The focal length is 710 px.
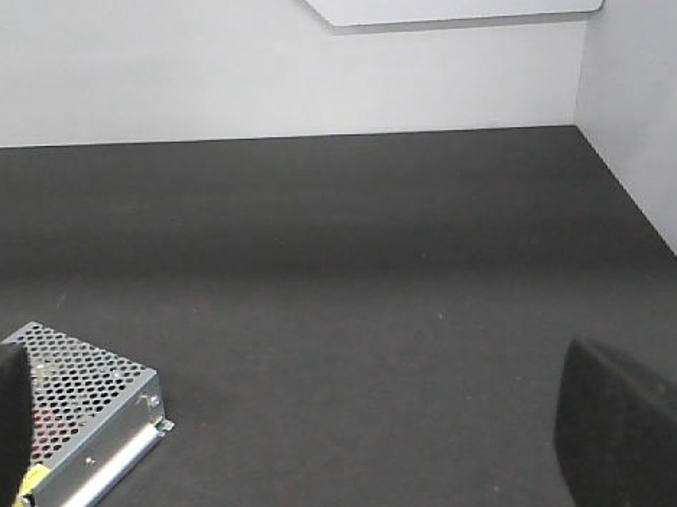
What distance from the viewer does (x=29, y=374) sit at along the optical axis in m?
0.116

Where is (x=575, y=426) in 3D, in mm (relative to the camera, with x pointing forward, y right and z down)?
(118, 37, 27)

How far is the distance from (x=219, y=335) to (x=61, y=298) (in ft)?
0.464

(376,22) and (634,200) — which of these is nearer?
(634,200)

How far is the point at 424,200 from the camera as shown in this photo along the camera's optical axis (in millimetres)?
664

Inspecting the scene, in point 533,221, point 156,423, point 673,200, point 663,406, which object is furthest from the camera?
point 533,221

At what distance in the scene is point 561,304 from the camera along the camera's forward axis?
520mm

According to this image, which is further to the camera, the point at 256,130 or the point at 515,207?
the point at 256,130

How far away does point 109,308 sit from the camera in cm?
53.7

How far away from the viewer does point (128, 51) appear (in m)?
0.752

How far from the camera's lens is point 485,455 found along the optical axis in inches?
15.99

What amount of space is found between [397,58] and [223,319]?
0.378m

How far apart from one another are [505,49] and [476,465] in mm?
491

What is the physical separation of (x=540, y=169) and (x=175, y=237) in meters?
0.355

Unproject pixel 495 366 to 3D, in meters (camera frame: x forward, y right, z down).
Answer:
(0.467, 0.099, 0.071)

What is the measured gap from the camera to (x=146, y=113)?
31.20 inches

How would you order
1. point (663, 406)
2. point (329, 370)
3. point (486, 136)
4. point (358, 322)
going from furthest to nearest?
1. point (486, 136)
2. point (358, 322)
3. point (329, 370)
4. point (663, 406)

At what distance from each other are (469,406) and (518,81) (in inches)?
17.63

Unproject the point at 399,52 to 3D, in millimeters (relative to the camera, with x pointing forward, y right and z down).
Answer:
(753, 65, -213)

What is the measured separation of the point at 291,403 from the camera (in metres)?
0.444

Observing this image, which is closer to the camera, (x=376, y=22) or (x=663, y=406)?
(x=663, y=406)

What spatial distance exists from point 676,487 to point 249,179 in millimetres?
645

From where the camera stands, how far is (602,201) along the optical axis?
0.645m
